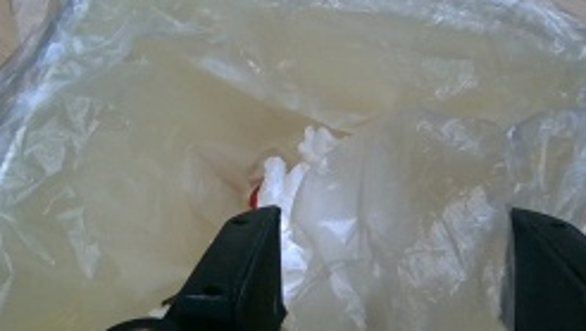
farther item, the point at (x=86, y=1) vs the point at (x=184, y=132)	the point at (x=184, y=132)
the liner at pixel (x=141, y=141) camera depth	7 in
farthest of the point at (x=225, y=148) and the point at (x=51, y=194)	the point at (x=225, y=148)
distance between the point at (x=89, y=317) and the point at (x=184, y=132)	3 in
lens-to-point at (x=584, y=5) distance	11 in
